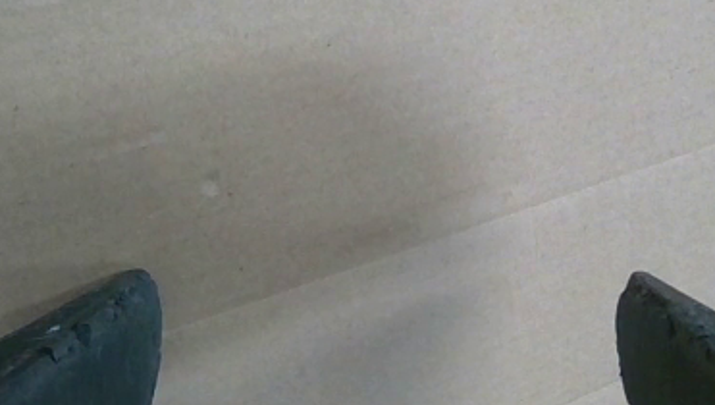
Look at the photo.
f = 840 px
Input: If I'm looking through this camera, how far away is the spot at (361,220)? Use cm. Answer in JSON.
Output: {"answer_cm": 17}
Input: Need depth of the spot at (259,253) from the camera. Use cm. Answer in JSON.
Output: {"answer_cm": 16}
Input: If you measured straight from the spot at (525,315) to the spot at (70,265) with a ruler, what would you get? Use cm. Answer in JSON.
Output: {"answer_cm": 10}
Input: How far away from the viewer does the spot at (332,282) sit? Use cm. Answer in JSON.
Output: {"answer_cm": 17}
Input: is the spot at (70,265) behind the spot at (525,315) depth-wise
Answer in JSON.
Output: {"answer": false}
